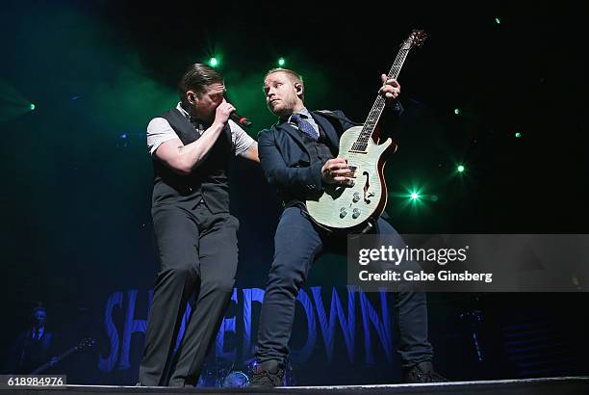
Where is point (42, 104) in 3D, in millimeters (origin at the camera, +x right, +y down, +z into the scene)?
(-3416, -1261, 6949)

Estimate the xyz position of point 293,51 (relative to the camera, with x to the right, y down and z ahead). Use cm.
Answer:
(-2, -193, 677)

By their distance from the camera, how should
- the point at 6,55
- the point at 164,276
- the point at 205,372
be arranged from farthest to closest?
the point at 205,372
the point at 6,55
the point at 164,276

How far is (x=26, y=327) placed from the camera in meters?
7.57

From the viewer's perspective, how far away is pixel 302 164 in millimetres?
3066

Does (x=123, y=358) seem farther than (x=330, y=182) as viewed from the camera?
Yes

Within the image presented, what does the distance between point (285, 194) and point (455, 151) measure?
17.2 ft

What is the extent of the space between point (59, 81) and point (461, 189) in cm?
589

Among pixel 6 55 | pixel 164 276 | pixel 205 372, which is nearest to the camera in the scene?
pixel 164 276

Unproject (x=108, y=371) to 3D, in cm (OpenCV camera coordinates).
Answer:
(-279, 260, 766)

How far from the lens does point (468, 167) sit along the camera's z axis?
24.5ft

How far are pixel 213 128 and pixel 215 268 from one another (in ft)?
2.63

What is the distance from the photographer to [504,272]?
22.1 feet

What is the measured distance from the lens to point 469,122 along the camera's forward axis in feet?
23.4

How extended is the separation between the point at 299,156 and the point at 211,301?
0.99 m

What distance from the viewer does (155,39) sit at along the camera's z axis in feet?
21.9

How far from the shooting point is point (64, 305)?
26.1 ft

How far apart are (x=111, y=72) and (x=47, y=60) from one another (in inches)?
30.3

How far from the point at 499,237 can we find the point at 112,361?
5932 mm

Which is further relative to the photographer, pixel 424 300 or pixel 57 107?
pixel 57 107

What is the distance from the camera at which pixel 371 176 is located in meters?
2.84

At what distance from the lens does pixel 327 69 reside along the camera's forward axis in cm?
695

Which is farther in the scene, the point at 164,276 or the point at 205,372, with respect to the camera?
the point at 205,372
